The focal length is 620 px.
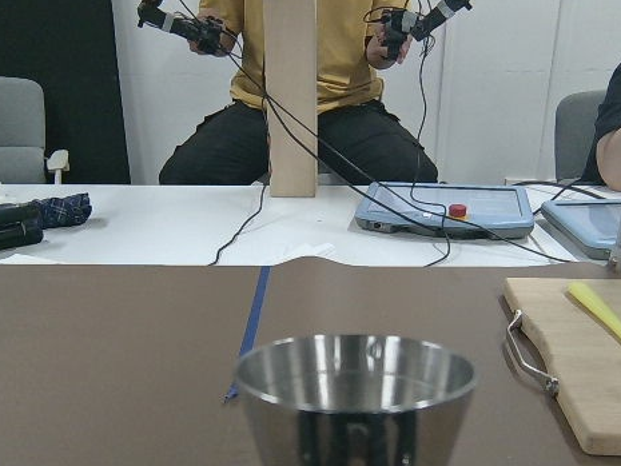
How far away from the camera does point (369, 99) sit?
1662 millimetres

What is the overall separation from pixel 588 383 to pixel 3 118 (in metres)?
2.283

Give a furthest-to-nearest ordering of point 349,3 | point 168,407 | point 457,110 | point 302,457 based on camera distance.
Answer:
point 457,110 → point 349,3 → point 168,407 → point 302,457

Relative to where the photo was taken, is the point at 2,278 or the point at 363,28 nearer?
the point at 2,278

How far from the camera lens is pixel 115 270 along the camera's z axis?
66.7cm

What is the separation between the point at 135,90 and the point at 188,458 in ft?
7.407

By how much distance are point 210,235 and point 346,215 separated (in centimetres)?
26.0

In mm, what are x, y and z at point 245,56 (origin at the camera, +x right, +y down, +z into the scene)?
(-166, -446, 1601)

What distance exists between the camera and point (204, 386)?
45.9 cm

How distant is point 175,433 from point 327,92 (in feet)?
4.293

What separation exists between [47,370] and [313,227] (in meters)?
0.666

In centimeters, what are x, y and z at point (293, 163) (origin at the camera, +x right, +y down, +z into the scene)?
(-3.5, -13.8, 124.4)

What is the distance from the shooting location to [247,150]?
1488mm

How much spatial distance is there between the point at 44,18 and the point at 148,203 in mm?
1384

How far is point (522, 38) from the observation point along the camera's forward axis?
2414mm

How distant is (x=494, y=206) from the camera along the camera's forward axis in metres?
1.104

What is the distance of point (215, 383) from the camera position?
46.2 cm

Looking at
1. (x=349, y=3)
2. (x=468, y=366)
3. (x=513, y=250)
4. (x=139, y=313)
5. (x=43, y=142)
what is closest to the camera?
(x=468, y=366)

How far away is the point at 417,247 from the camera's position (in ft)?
3.293

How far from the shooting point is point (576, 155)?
1751mm

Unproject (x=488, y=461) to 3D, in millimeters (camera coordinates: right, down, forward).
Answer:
(110, 142, 379)

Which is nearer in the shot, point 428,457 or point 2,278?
point 428,457

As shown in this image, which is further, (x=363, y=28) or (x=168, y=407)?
(x=363, y=28)
